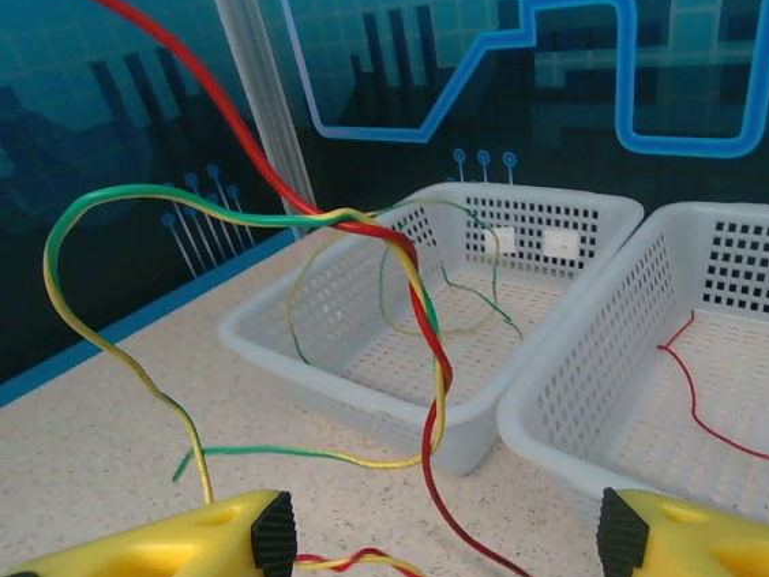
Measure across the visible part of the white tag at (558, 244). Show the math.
Physical span ≈ 3.9 cm
Endpoints: (543, 244), (578, 244)
Span in pixels = 578 - 543 = 35 px
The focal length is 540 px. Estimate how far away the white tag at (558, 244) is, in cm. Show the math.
Distance = focal length · physical span / span in pixels = 540 · 3.9 / 35 = 60.2 cm
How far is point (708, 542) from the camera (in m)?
0.070
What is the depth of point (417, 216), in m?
0.623
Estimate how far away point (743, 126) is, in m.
0.465
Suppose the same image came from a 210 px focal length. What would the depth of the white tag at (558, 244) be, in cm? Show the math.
Distance = focal length · physical span / span in pixels = 210 · 3.9 / 35 = 23.4 cm
